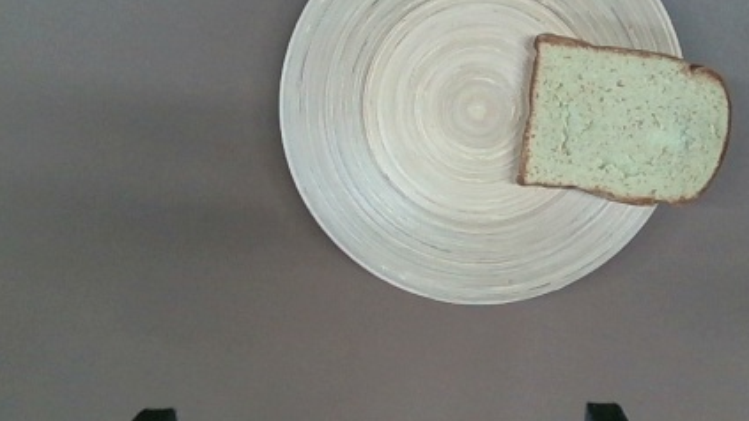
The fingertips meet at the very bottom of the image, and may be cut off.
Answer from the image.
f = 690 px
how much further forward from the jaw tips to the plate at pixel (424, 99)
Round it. Something like 15 in.
